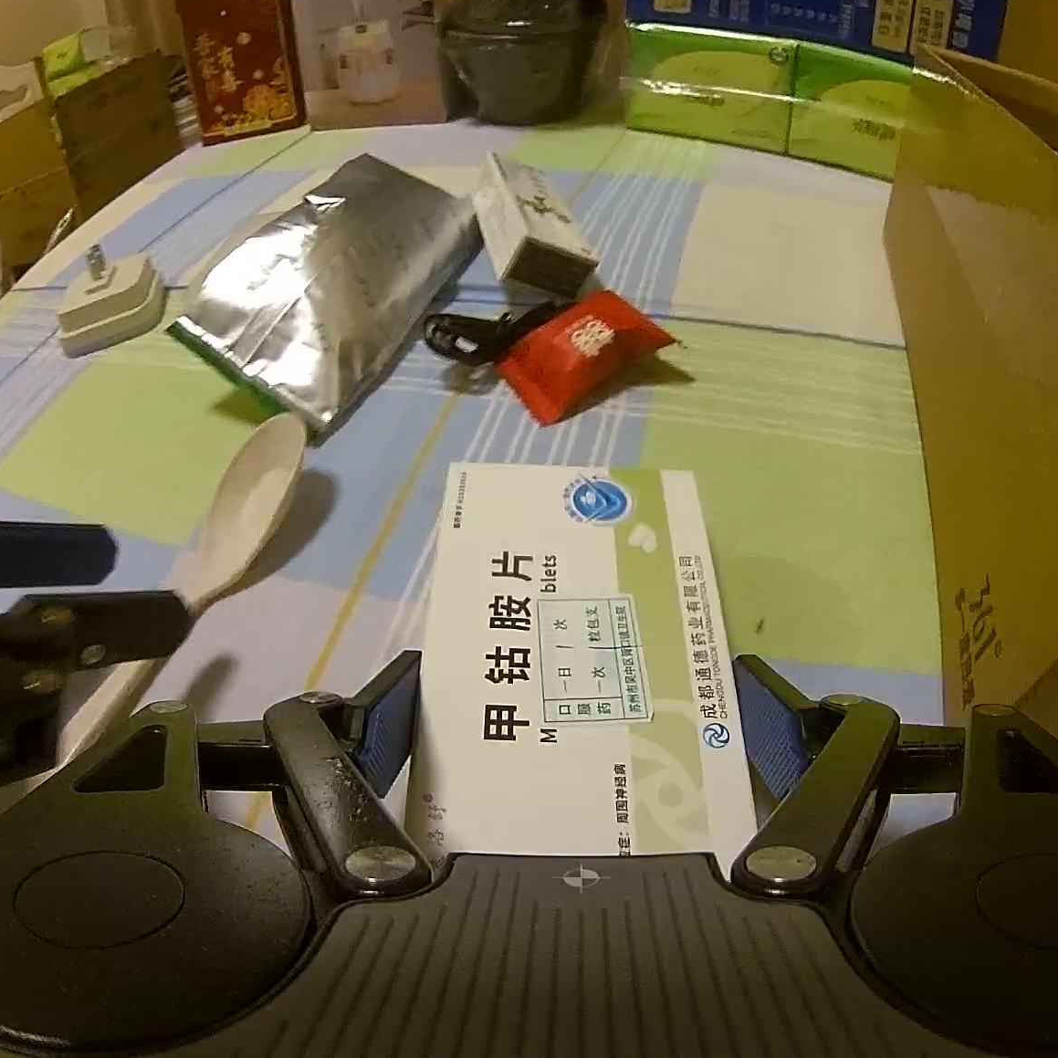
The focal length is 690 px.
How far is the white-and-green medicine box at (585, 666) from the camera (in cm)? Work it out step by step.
True size ≈ 6.0 cm
Endpoints: (422, 661), (733, 671)
Size in the image = √((733 − 422)² + (671 − 661)²) = 311 px
Distance from the camera = focal length × true size ÷ size in the image = 690 × 6.0 ÷ 311 = 13.3 cm
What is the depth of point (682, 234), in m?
0.35
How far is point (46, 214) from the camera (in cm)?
82.3
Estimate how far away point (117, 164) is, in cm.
91.7
